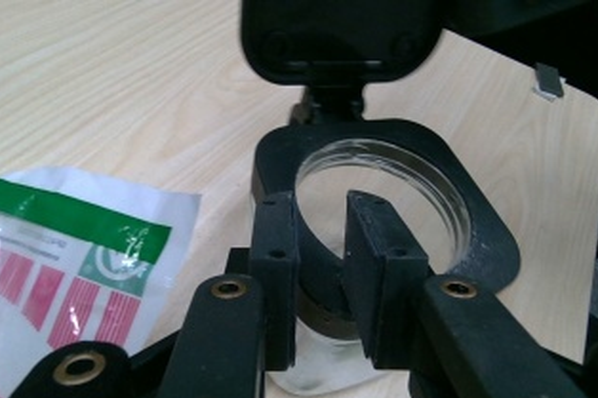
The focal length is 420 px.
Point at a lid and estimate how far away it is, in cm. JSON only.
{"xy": [322, 42], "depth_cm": 13.8}
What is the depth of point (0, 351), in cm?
11.7
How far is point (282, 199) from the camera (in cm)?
10.1
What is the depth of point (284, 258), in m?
0.076
